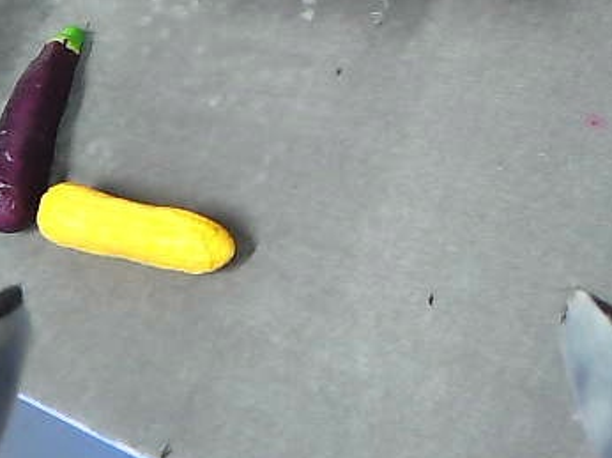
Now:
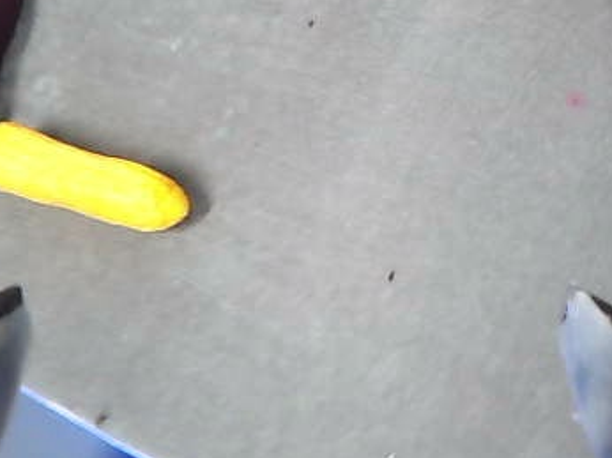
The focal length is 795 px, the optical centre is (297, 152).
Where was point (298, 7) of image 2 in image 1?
[326, 58]
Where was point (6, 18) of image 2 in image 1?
[59, 90]
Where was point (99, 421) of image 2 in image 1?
[162, 457]
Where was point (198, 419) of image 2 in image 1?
[257, 449]
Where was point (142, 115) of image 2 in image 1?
[187, 168]
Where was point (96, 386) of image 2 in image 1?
[158, 424]
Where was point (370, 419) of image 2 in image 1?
[421, 438]
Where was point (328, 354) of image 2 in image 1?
[376, 378]
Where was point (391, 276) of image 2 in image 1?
[431, 299]
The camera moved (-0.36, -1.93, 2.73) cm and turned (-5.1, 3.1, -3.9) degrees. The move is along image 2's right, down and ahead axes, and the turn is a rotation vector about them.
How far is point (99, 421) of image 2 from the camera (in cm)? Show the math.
Match in image 1: (162, 457)
Lens distortion: small
Corrected for the turn = (162, 457) rotated by (5.1, -3.1, 3.9) degrees = (104, 370)
Parallax in y = 370 − 421 = -51 px
Pixels from centre = 370 − 152 = 218 px
Depth = (focal length × move down − pixels from centre × move ahead) / parallax = (795 × (-1.93) − 218 × 2.73) / (-51) = (-1534.35 − 595.14) / (-51) = -2129.49 / (-51) = 41.8 cm
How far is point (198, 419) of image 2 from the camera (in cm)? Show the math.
Match in image 1: (257, 449)
Lens distortion: small
Corrected for the turn = (257, 449) rotated by (5.1, -3.1, 3.9) degrees = (198, 367)
Parallax in y = 367 − 419 = -52 px
Pixels from centre = 367 − 152 = 215 px
Depth = (focal length × move down − pixels from centre × move ahead) / parallax = (795 × (-1.93) − 215 × 2.73) / (-52) = (-1534.35 − 586.95) / (-52) = -2121.3 / (-52) = 40.8 cm
